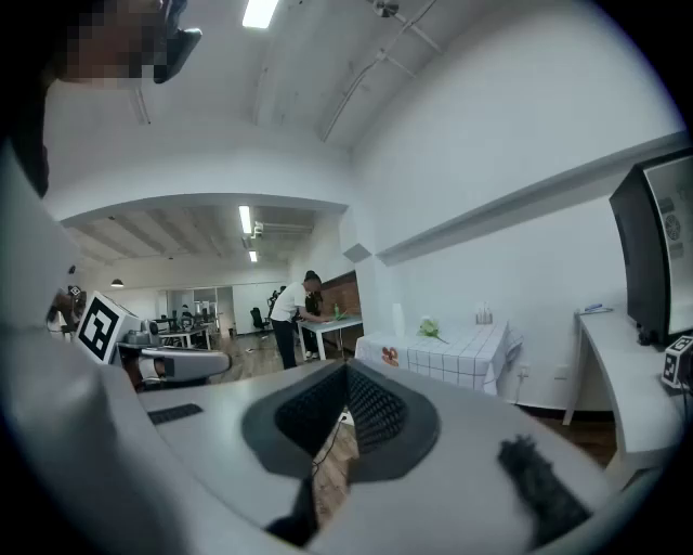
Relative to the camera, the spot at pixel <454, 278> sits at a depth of 46.2 inches.
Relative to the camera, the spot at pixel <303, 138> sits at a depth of 68.8 inches.
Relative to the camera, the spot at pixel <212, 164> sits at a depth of 47.4 inches.
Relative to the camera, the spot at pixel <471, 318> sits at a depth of 40.9 inches.
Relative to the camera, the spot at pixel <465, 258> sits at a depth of 42.7 inches.
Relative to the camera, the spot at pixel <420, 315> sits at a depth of 58.5 inches.
